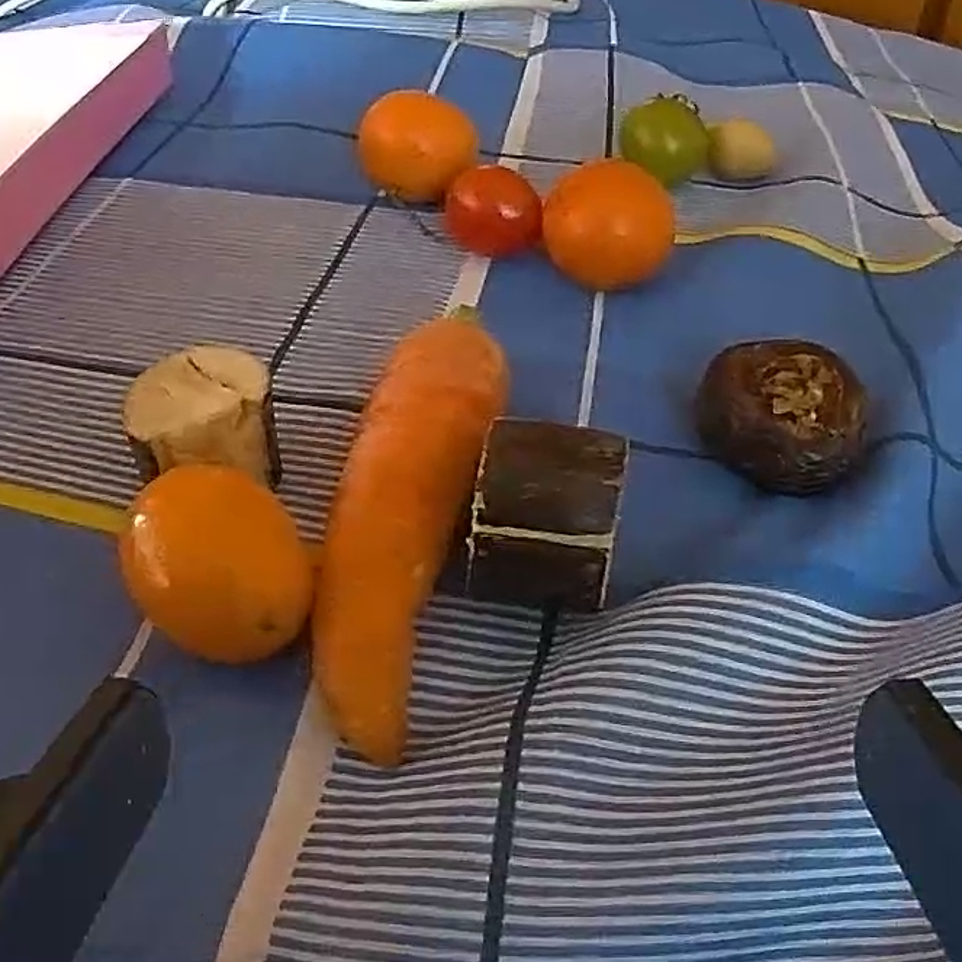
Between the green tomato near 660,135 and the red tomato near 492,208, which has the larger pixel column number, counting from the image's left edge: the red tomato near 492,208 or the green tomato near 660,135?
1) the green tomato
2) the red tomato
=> 1) the green tomato
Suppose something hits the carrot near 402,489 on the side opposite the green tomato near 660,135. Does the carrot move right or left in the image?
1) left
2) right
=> 2) right
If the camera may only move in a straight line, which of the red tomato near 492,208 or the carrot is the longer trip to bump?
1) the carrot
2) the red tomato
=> 2) the red tomato
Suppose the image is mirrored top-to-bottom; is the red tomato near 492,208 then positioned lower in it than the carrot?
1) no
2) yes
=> 2) yes
